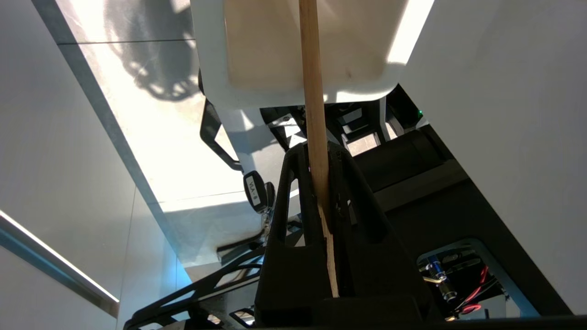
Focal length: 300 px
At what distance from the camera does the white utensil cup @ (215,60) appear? 104 mm
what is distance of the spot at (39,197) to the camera 419 mm
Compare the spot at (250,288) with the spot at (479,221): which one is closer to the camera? the spot at (479,221)
